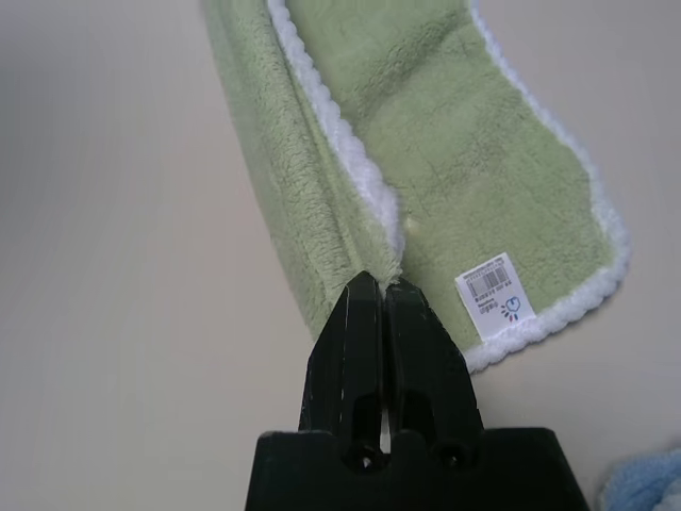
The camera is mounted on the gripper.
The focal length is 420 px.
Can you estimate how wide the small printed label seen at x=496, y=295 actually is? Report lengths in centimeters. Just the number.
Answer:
2.6
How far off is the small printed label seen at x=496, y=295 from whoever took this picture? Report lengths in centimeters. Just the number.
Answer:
17.3
